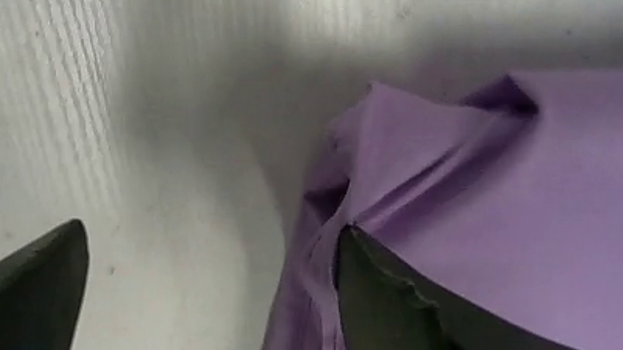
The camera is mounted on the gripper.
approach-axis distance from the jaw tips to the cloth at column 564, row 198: 0.034 metres.
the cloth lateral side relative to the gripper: Right.
